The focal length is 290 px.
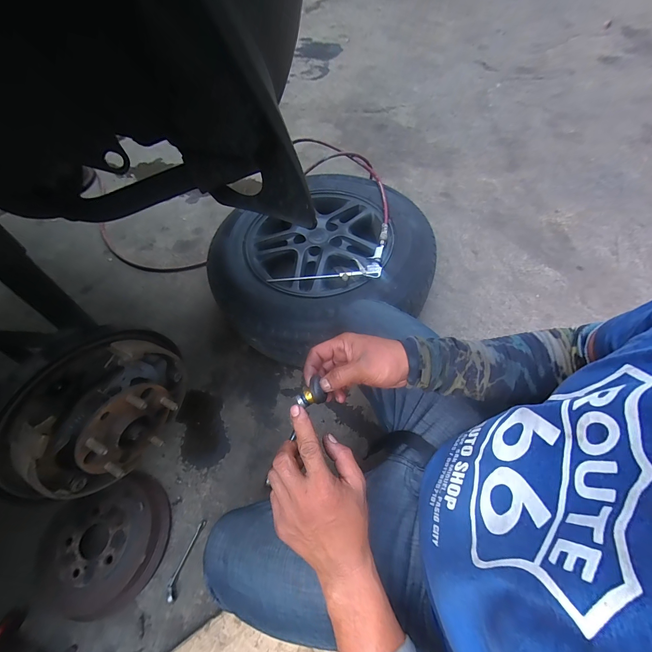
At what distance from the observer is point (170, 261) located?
1199 mm

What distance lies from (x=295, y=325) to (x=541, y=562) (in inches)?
23.60

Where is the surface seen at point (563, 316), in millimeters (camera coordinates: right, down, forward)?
(756, -32, 941)

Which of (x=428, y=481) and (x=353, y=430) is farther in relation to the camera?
(x=353, y=430)

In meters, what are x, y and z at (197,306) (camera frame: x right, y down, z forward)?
(-0.463, -0.071, 1.056)

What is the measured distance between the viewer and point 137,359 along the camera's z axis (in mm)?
418

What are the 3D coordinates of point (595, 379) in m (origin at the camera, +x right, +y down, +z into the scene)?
(0.203, 0.040, 0.223)

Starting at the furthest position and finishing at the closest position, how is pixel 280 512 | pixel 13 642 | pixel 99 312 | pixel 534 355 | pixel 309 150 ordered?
pixel 309 150, pixel 99 312, pixel 13 642, pixel 534 355, pixel 280 512

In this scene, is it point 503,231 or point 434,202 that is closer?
point 503,231

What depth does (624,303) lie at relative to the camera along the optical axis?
37.53 inches

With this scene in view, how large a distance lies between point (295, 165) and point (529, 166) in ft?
4.563

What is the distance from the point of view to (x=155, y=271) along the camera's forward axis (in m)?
1.174

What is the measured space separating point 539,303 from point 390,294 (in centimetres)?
57.2

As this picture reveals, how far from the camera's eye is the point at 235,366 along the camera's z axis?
911mm

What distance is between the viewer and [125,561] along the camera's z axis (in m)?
0.625

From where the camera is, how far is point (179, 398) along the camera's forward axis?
53.9 centimetres

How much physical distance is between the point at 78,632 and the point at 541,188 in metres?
1.990

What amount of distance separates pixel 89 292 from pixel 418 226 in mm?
1225

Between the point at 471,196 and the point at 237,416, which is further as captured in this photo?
the point at 471,196

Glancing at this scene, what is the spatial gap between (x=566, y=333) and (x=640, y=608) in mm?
315

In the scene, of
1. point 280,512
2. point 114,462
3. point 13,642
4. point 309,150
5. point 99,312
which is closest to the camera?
point 280,512

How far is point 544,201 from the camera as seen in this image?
47.48 inches

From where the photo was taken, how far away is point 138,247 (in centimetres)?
126.0
